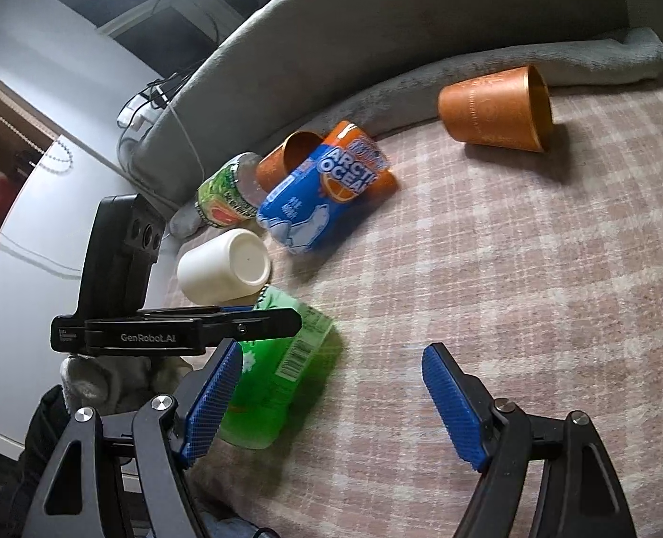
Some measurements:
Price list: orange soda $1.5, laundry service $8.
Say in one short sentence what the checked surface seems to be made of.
It seems to be made of woven fabric.
Work out how far the spot located at (279, 376) is from point (506, 134). (in cm) Round it. Reply in plain English.
About 22 centimetres apart.
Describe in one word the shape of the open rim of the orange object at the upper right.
Round
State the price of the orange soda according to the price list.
$1.5
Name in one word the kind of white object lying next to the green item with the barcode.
Cup
Estimate depth: the spot located at (279, 376). (in cm) Round it. Reply in plain English.
18 centimetres from the camera.
